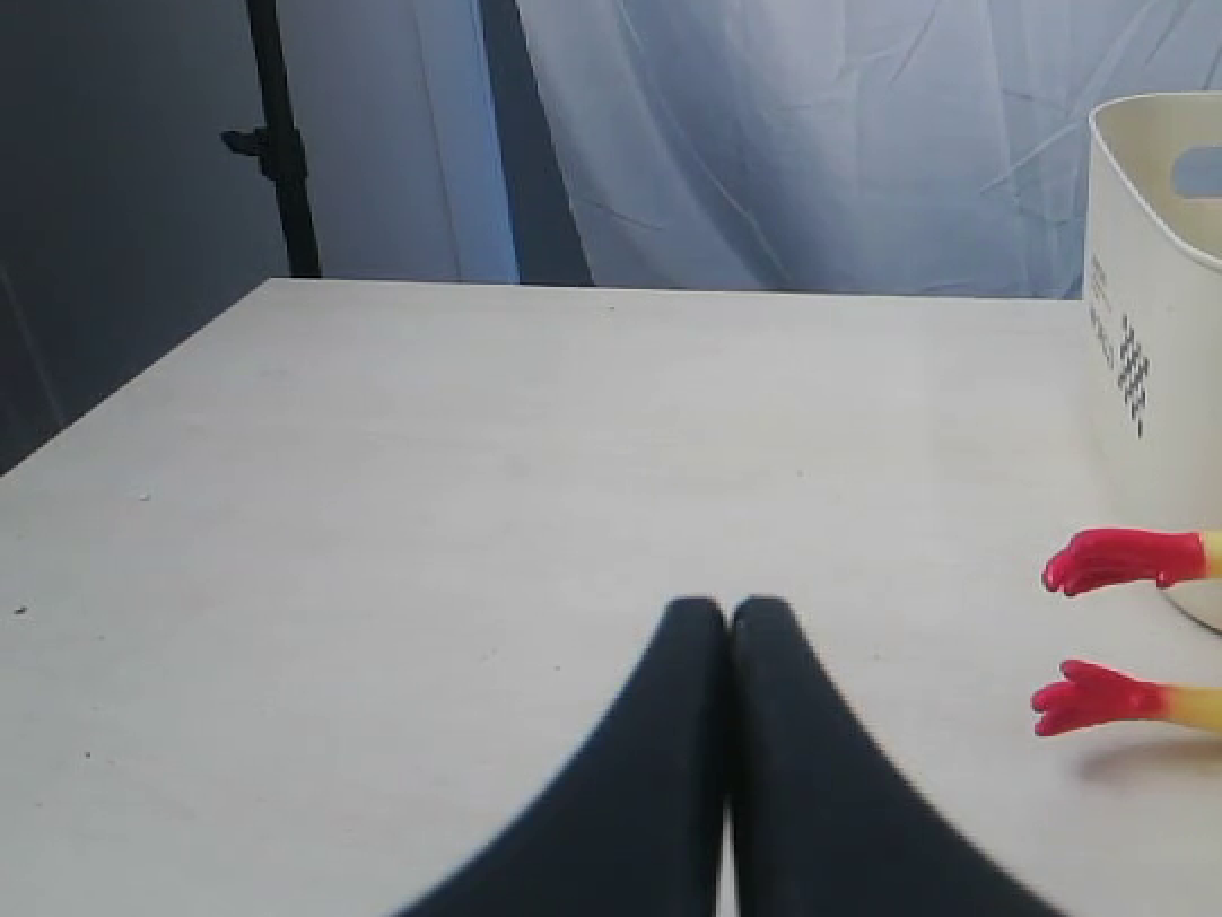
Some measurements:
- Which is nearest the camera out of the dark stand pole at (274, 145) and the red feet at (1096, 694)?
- the red feet
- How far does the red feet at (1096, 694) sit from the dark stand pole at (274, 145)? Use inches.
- around 27.1 in
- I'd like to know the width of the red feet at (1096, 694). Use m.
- around 0.017 m
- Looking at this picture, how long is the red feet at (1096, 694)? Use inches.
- around 1.5 in
